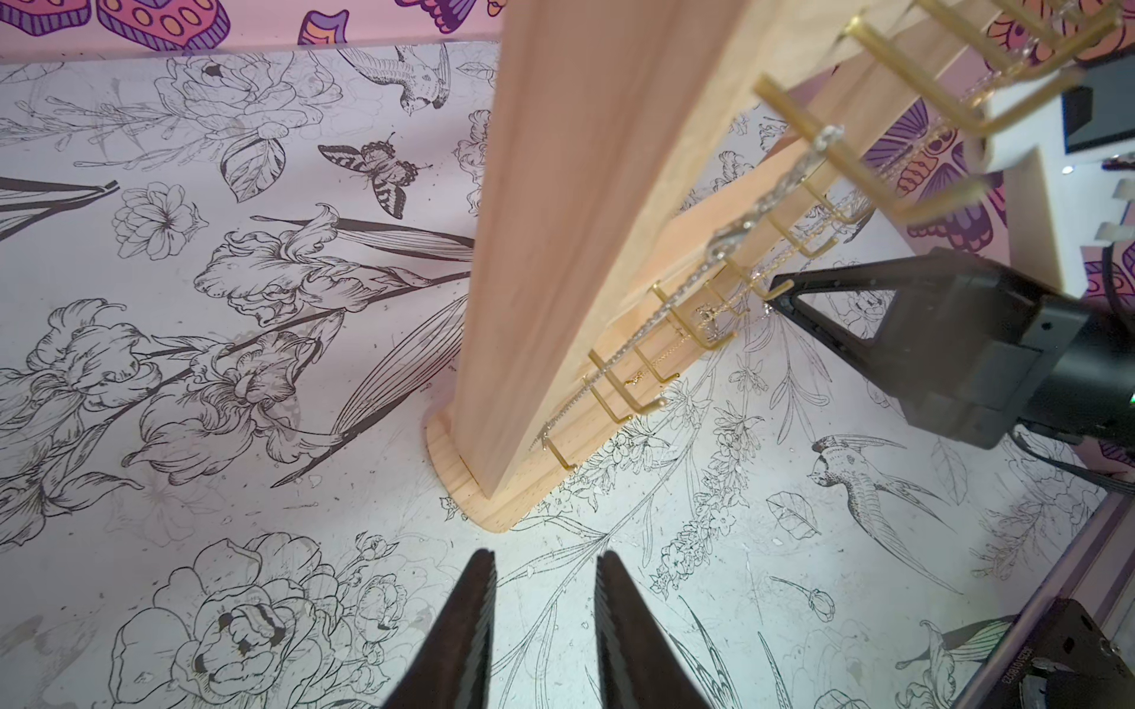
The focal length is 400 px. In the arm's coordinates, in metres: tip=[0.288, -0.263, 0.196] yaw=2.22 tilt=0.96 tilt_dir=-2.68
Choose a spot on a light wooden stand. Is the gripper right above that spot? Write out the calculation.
Light wooden stand: pixel (624, 80)
Spot straight below the gripper: (477, 568)
Offset right in the picture ≈ -0.005 m (measured parallel to the ground, though from here the point appears right of the landing spot)
Offset up in the picture ≈ 0.066 m
Picture right, in the arm's axes = (cos(yaw), sin(yaw)) = (cos(2.22), sin(2.22)) = (-0.605, 0.797)
Picture up, in the arm's axes = (-sin(yaw), cos(yaw)) = (-0.797, -0.605)
Move = offset right × picture right + offset up × picture up = -0.005 × (-0.605, 0.797) + 0.066 × (-0.797, -0.605) = (-0.050, -0.044) m
Goal = tip + move = (0.288, -0.263) + (-0.050, -0.044) = (0.238, -0.307) m
Length of the move = √((-0.050)² + (-0.044)²) = 0.067 m
Lined up (within 0.02 m)? 0.067 ≥ 0.02, so no
